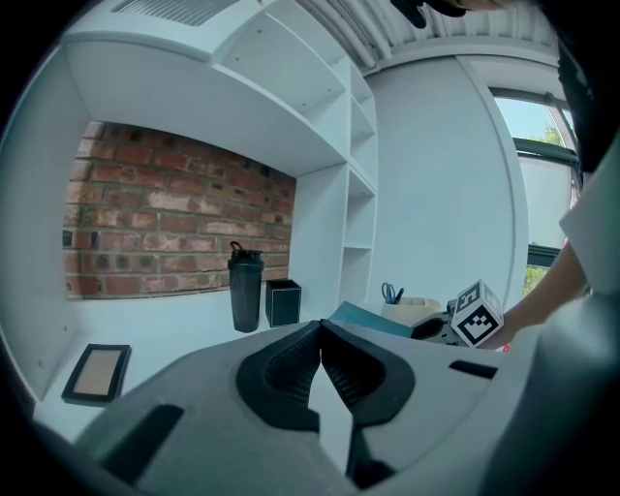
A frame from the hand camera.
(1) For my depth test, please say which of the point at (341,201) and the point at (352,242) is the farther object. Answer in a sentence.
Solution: Between the point at (341,201) and the point at (352,242), the greater distance from the camera belongs to the point at (352,242).
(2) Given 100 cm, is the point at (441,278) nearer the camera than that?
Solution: Yes.
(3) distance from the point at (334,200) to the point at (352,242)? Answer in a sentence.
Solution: Measured in 3D, the distance from the point at (334,200) to the point at (352,242) is 29.7 cm.
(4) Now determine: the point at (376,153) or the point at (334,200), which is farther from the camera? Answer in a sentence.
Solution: Of the point at (376,153) and the point at (334,200), the camera is farther from the point at (376,153).
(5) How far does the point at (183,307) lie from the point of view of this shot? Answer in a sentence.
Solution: The point at (183,307) has a depth from the camera of 29.7 cm.
